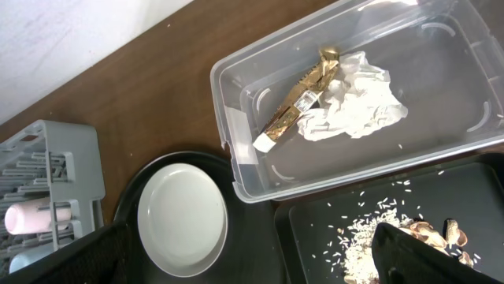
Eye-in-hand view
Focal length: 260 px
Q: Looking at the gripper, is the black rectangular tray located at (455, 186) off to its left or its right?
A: right
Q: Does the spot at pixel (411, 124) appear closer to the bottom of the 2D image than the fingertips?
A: Nope
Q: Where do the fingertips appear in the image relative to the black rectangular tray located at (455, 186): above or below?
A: Below
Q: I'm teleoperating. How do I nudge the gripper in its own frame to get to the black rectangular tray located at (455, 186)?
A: Right by 0.242 metres; down by 0.101 metres; forward by 0.180 metres
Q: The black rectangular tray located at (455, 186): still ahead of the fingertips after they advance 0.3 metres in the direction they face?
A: Nope
